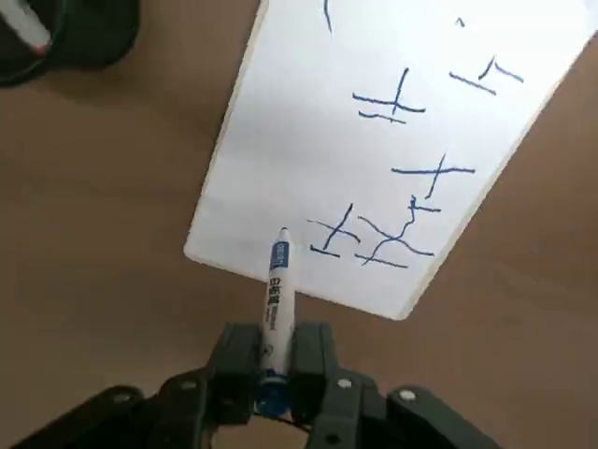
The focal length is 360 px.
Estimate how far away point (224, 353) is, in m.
0.12
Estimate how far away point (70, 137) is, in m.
0.26
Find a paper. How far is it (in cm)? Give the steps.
Pixel: (378, 114)
Opposite edges: (237, 82), (503, 166)
Apparent span = sqrt((503 - 237)^2 + (166 - 82)^2) = 279 px
True span ≈ 21.8 cm
Depth = focal length * true span / apparent span = 360 * 21.8 / 279 = 28.1 cm
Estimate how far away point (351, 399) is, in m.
0.10
